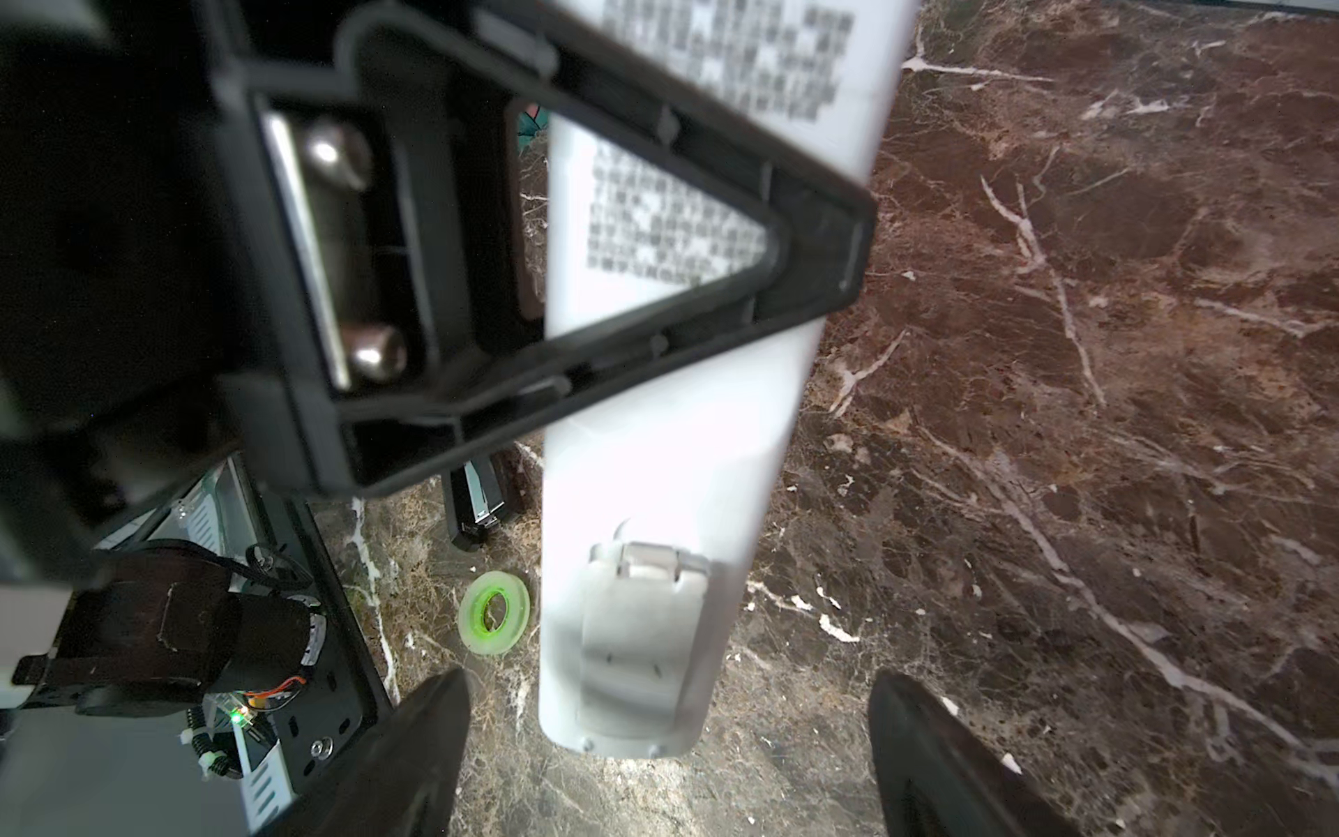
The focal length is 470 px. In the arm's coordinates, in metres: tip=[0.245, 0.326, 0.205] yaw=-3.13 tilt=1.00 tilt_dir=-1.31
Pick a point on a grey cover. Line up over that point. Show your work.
Grey cover: pixel (637, 637)
Where the gripper would land: (695, 701)
Gap right in the picture ≈ -0.007 m
Gap up in the picture ≈ 0.012 m
Picture right, in the arm's axes = (cos(yaw), sin(yaw)) = (cos(-3.13), sin(-3.13)) = (-1.000, -0.012)
Picture up, in the arm's axes = (-sin(yaw), cos(yaw)) = (0.012, -1.000)
Move = gap right · picture right + gap up · picture up = -0.007 · (-1.000, -0.012) + 0.012 · (0.012, -1.000) = (0.007, -0.012) m
Target = tip + move = (0.245, 0.326) + (0.007, -0.012) = (0.252, 0.314) m
Distance to move = √(0.007² + (-0.012)²) = 0.014 m
Lined up before moving (within 0.02 m)? 0.014 < 0.02, so yes
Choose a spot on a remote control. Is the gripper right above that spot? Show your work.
Remote control: pixel (674, 464)
Where the gripper would land: (695, 701)
Gap right in the picture ≈ 0.012 m (measured in the arm's xy plane; from this camera angle, the point appears left of the landing spot)
Gap up in the picture ≈ 0.037 m
Picture right, in the arm's axes = (cos(yaw), sin(yaw)) = (cos(-3.13), sin(-3.13)) = (-1.000, -0.012)
Picture up, in the arm's axes = (-sin(yaw), cos(yaw)) = (0.012, -1.000)
Move = gap right · picture right + gap up · picture up = 0.012 · (-1.000, -0.012) + 0.037 · (0.012, -1.000) = (-0.012, -0.037) m
Target = tip + move = (0.245, 0.326) + (-0.012, -0.037) = (0.233, 0.289) m
Distance to move = √((-0.012)² + (-0.037)²) = 0.039 m
Lined up (within 0.02 m)? 0.039 ≥ 0.02, so no
